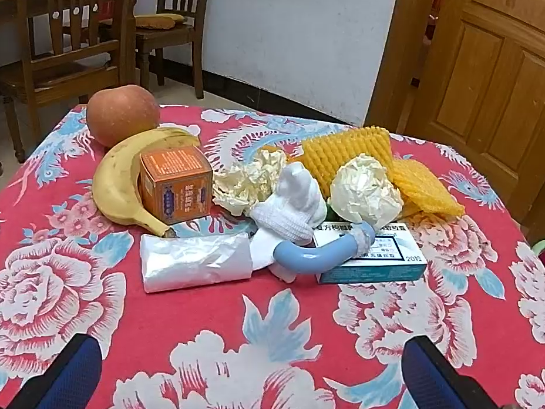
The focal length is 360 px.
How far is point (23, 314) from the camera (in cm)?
20.0
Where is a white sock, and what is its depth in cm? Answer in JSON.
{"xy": [292, 201], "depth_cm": 24.8}
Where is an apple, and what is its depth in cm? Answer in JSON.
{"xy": [122, 114], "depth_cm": 31.9}
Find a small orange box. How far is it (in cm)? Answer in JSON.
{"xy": [177, 183], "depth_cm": 26.1}
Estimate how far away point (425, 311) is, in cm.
24.8
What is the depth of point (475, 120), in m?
1.425
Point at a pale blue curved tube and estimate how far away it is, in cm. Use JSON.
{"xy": [319, 257], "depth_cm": 22.9}
